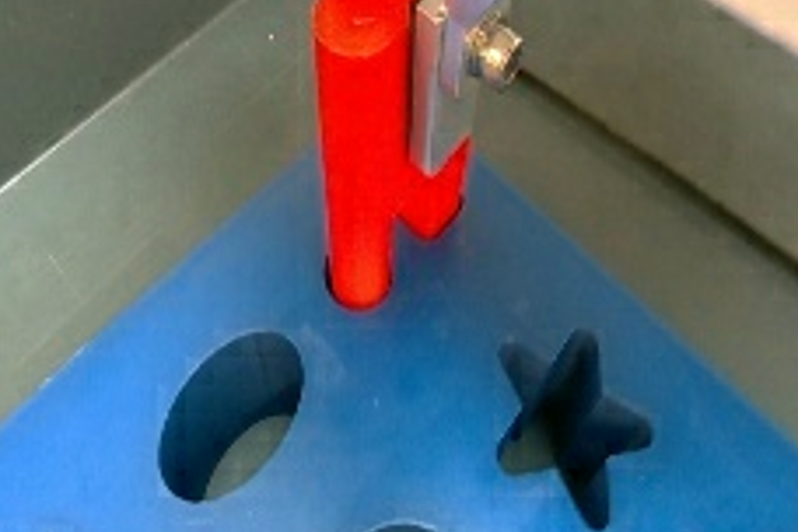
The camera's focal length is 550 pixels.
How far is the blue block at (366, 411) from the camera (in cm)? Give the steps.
Real size ≈ 21.6 cm
Edges: (19, 411), (754, 411)
Apparent size = 754 − 19 = 735 px
Distance from the camera = focal length × real size / apparent size = 550 × 21.6 / 735 = 16.2 cm
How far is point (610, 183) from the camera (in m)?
0.268
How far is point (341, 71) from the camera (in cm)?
12.2
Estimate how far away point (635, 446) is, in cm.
16.5
